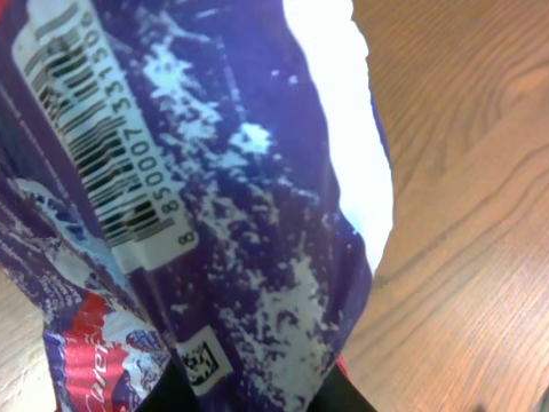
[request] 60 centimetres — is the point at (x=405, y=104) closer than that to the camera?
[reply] Yes
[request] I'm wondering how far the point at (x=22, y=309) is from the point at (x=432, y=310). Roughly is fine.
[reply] About 29 centimetres, straight-line.
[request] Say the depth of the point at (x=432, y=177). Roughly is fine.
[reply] I'd estimate 31 centimetres.
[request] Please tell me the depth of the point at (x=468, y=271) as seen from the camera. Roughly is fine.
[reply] About 34 centimetres.
